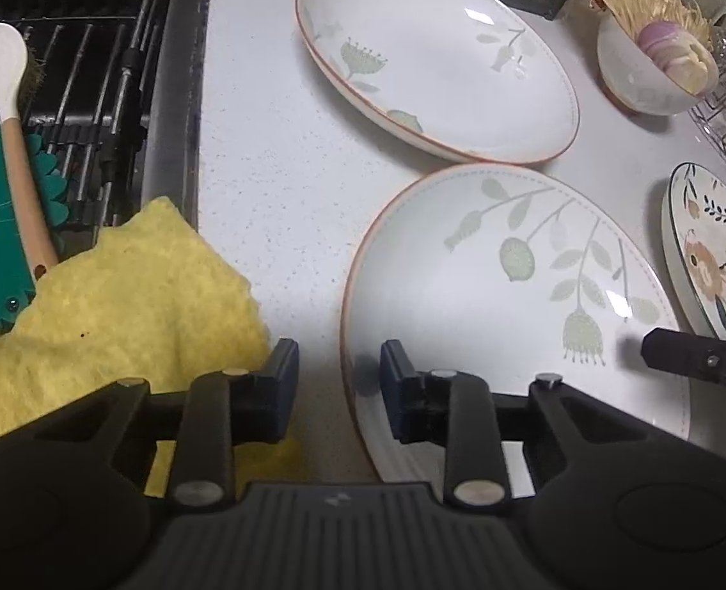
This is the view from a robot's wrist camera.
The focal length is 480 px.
As far as I can tell, the yellow cloth at <86, 318> is 6.8 in from the camera.
The depth of the matching plate at <437, 63> is 11.1 in.
The segment joining pixel <459, 471> and pixel <149, 141> has a length of 7.9 in.
The distance of the matching plate at <437, 63> from the white counter at <265, 159> is about 5.6 in.
Looking at the bowl at <642, 82> and pixel <587, 566>, the camera sits closer to pixel <587, 566>.
